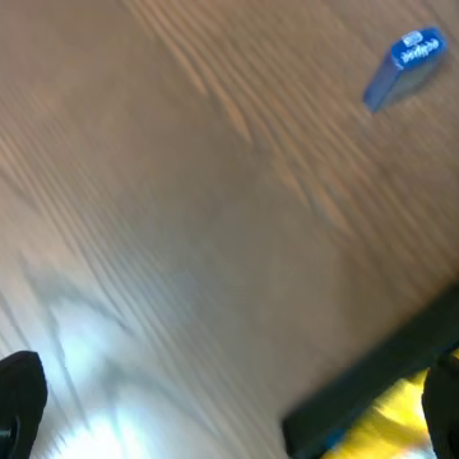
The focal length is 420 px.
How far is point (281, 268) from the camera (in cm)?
34.8
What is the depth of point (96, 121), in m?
0.375
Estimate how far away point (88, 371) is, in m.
0.343
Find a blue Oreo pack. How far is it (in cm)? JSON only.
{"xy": [413, 58], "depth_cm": 29.5}
